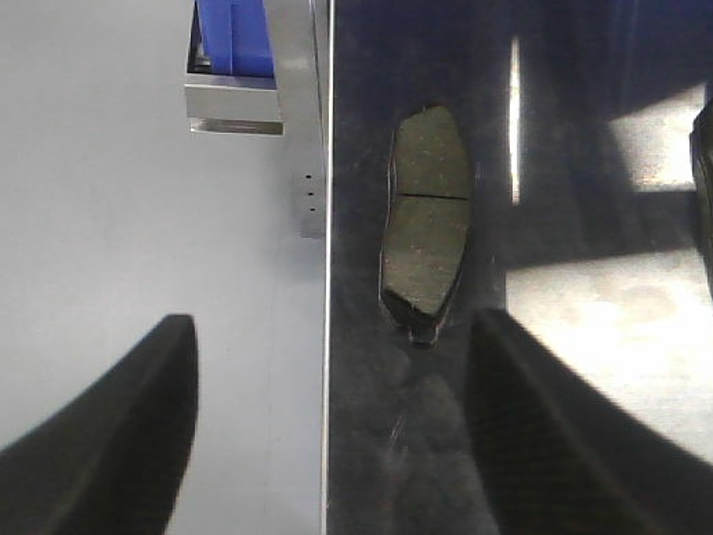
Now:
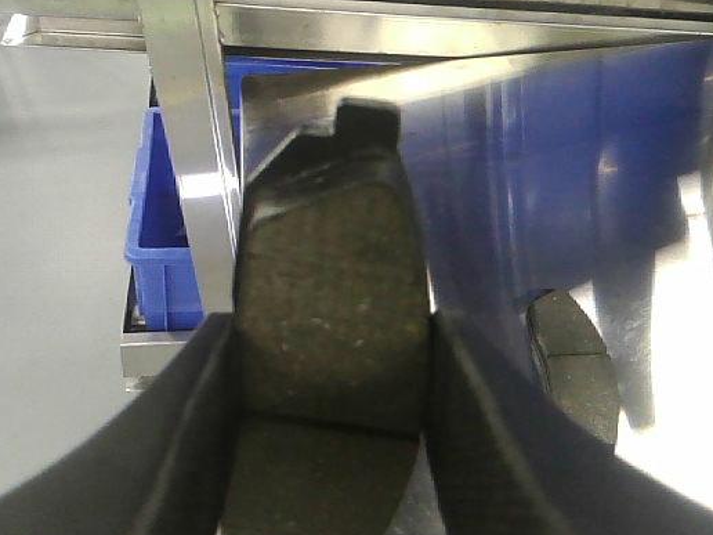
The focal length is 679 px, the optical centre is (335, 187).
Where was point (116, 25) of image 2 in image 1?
out of view
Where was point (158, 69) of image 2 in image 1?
out of view
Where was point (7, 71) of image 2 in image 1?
out of view
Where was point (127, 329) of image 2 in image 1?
[191, 69]
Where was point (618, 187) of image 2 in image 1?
out of view
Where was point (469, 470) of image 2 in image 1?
on the gripper
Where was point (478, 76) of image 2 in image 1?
out of view
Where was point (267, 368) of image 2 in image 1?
moved
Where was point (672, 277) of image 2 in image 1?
out of view
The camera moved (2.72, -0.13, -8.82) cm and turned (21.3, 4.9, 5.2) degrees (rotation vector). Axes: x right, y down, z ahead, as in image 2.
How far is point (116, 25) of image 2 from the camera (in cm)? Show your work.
In image 1: out of view, so can't triangulate
Depth ≈ 64.6 cm
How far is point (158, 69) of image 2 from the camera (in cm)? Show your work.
In image 1: out of view, so can't triangulate
Depth ≈ 61.1 cm
